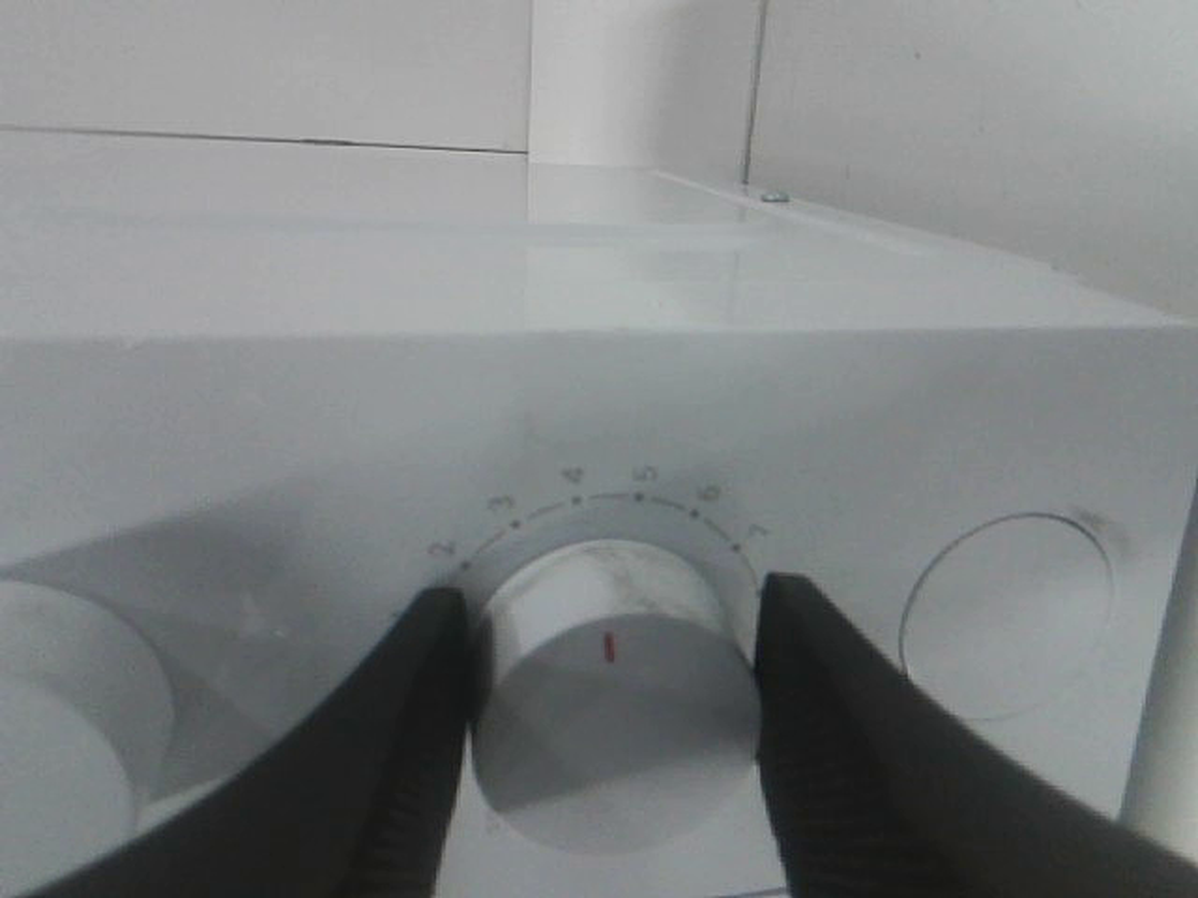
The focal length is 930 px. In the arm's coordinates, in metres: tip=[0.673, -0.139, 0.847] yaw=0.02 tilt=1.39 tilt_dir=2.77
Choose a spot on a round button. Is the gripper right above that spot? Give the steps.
Round button: at (1004, 618)
Spot straight below the gripper: (601, 657)
Error right in the image ≈ 0.001 m
Error up in the image ≈ 0.004 m
Image right, in the arm's axes = (cos(yaw), sin(yaw)) = (cos(0.02), sin(0.02)) = (1.000, 0.020)
Image up, in the arm's axes = (-sin(yaw), cos(yaw)) = (-0.020, 1.000)
Move = error right * image right + error up * image up = 0.001 * (1.000, 0.020) + 0.004 * (-0.020, 1.000) = (0.001, 0.004) m
Target = tip + move = (0.673, -0.139) + (0.001, 0.004) = (0.674, -0.135) m
Length of the move = sqrt(0.001^2 + 0.004^2) = 0.004 m
Lined up (within 0.02 m)? 0.004 < 0.02, so yes
